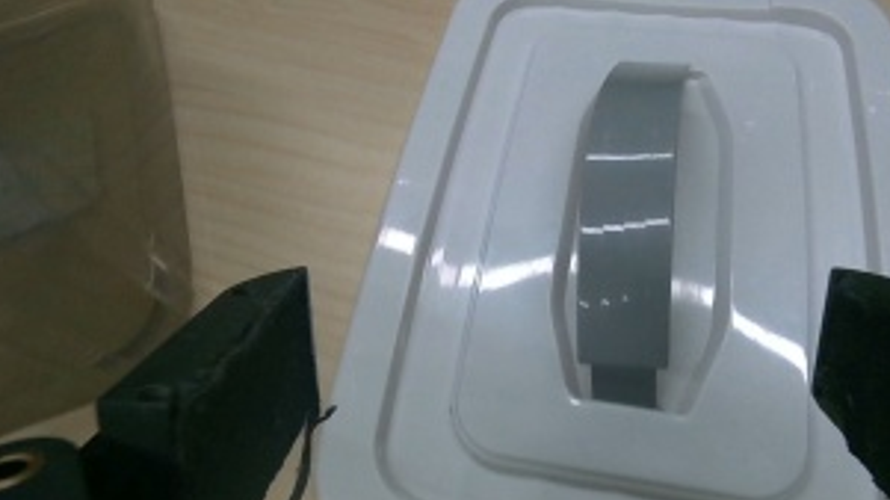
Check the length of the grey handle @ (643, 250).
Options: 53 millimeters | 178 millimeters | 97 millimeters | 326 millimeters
97 millimeters
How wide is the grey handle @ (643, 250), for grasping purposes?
25 millimeters
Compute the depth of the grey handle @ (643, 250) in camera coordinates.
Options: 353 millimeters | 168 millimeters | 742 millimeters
168 millimeters
